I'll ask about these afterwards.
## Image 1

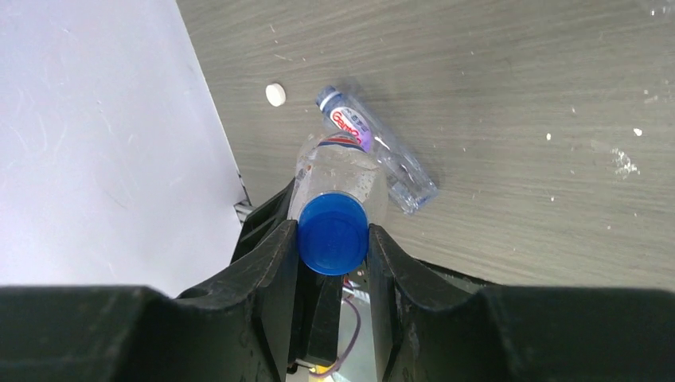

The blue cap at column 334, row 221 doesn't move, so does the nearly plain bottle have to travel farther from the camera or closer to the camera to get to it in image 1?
Closer
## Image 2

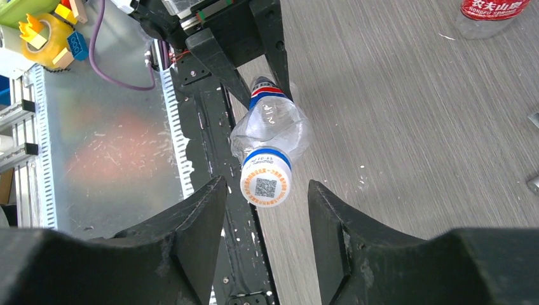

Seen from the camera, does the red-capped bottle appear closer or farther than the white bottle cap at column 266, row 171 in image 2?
Farther
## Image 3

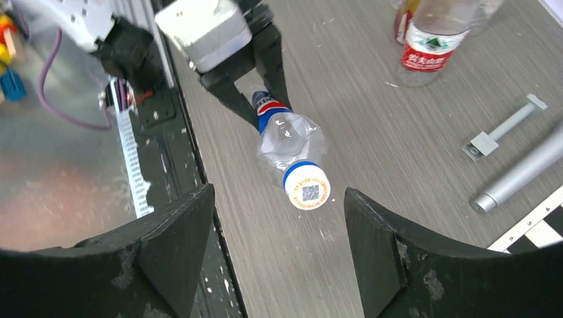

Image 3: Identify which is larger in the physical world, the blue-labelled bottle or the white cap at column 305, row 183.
The blue-labelled bottle
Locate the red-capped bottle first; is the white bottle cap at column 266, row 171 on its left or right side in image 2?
Left
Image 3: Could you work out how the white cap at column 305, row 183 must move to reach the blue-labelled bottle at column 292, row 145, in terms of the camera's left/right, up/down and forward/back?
Left by 7mm / up by 29mm / forward by 49mm
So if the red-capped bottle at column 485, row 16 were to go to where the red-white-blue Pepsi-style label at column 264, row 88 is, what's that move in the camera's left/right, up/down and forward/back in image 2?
Left by 290mm / down by 123mm / back by 110mm
